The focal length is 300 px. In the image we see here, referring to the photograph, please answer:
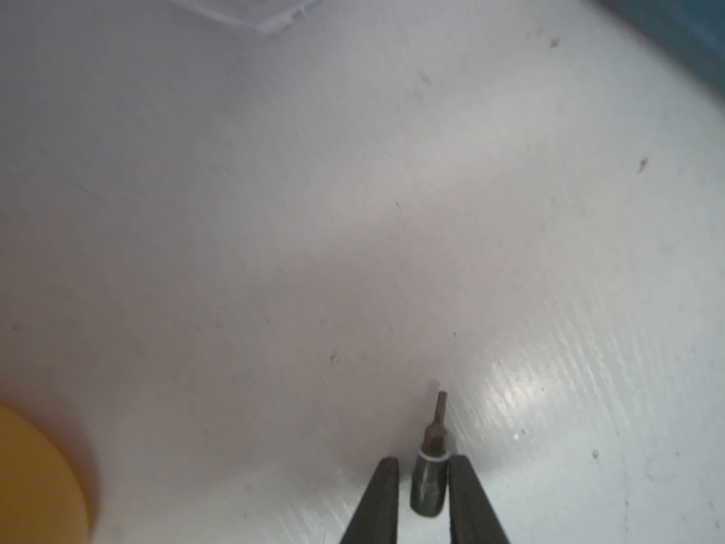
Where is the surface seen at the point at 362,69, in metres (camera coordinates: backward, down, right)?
(-0.083, -0.050, 0.001)

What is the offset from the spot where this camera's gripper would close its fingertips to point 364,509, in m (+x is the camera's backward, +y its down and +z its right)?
(0.026, -0.004, -0.011)

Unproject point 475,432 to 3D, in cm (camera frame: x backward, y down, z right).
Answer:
(-9.2, 4.8, 3.6)

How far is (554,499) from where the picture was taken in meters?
0.092

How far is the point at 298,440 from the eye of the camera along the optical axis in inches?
3.81

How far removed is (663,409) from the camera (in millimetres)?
85

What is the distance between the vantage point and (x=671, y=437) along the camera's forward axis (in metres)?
0.086

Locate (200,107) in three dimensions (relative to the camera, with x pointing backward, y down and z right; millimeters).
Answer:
(-87, -40, -42)

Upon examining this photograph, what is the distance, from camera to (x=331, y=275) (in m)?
0.090

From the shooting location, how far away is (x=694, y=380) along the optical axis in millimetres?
83

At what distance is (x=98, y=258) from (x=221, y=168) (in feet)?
0.139

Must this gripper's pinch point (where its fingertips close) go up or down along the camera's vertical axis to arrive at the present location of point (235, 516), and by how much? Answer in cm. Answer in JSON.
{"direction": "down", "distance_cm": 2.0}

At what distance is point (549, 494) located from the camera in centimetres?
9.2

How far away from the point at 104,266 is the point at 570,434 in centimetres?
14.7

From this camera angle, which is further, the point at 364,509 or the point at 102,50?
the point at 102,50

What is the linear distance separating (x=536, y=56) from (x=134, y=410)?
149 mm

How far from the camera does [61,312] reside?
9.7 centimetres

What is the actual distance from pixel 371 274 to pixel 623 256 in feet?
0.243

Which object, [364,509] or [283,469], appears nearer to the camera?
[364,509]

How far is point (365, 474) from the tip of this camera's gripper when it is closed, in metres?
0.013

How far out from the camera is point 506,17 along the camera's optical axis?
77 mm

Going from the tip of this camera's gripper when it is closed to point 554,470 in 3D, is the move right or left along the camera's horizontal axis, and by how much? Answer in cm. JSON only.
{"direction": "right", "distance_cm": 5.1}

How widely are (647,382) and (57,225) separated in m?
0.178

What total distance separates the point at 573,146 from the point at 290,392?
10.6cm
